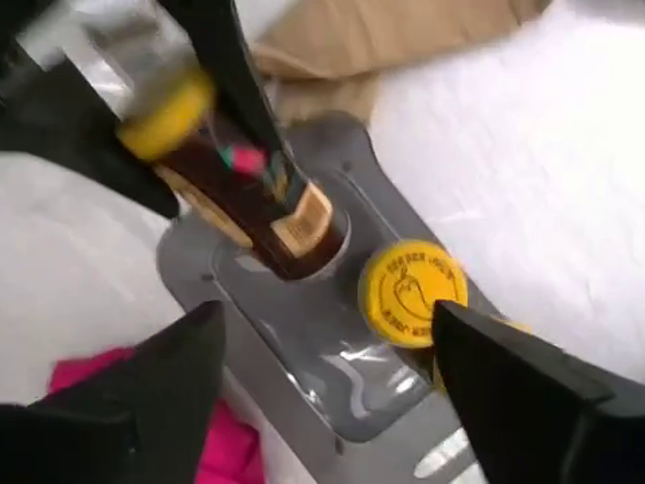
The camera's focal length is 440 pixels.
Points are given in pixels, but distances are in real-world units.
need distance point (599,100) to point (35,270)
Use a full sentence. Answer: The Euclidean distance from point (599,100) to point (35,270) measures 0.430 meters.
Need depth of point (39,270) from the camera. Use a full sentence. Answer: From where the picture was taken, point (39,270) is about 0.308 meters away.
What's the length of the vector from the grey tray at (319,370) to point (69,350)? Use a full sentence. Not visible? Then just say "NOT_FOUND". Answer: The straight-line distance between the grey tray at (319,370) and point (69,350) is 0.183 meters.
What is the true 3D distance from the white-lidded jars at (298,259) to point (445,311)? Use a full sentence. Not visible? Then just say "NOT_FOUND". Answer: NOT_FOUND
